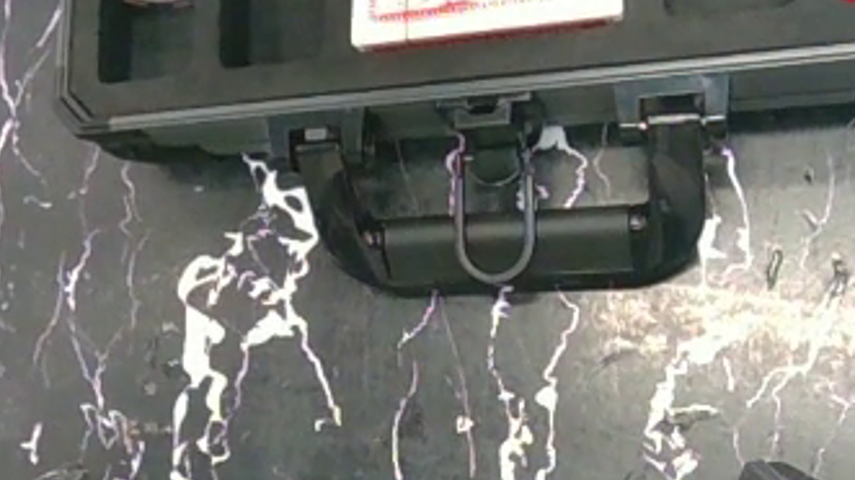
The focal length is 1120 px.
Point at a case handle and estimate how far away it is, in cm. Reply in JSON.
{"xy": [582, 249], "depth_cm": 38.5}
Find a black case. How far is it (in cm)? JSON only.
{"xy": [231, 76], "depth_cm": 39.6}
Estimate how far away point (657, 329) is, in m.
0.395
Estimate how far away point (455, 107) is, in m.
0.372
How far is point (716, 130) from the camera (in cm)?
35.7
